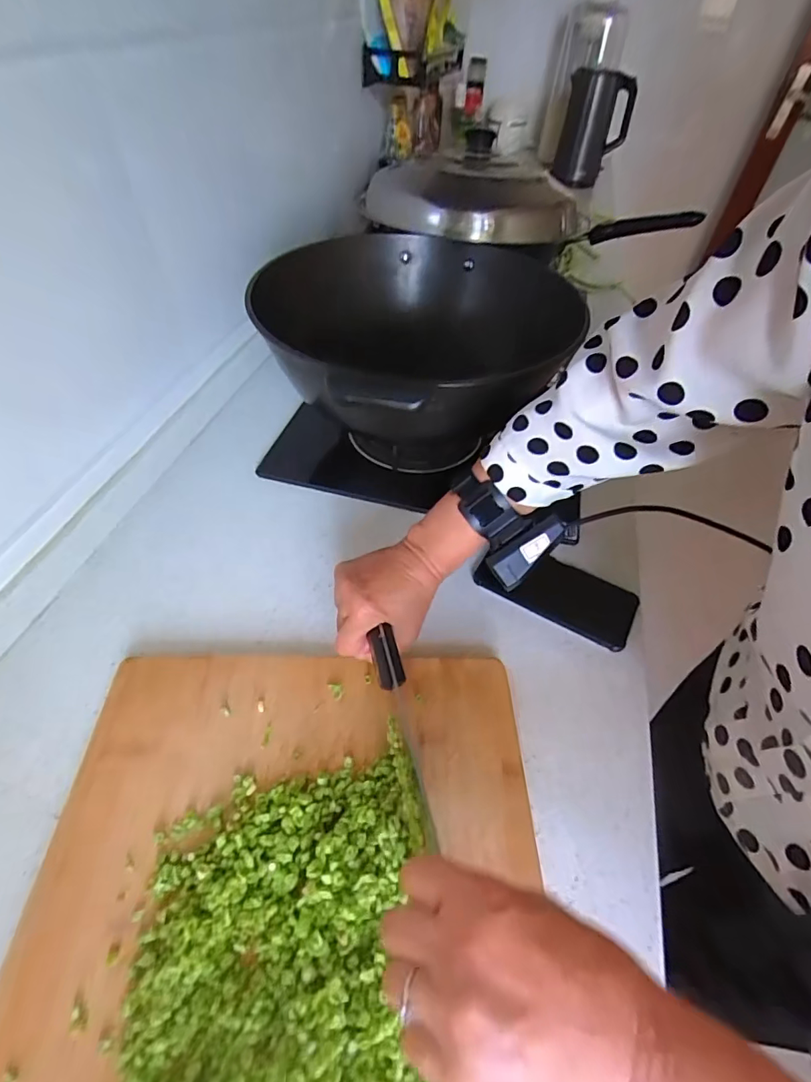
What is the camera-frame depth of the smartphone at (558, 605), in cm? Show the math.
Opposite edges: (481, 559), (630, 630)
Physical size parallel to the image plane ≈ 17.7 cm
Size in pixels = √((630 − 481)² + (630 − 559)²) = 165 px
Focal length ≈ 490 px
Depth = focal length × physical size ÷ size in pixels = 490 × 17.7 ÷ 165 = 52.6 cm
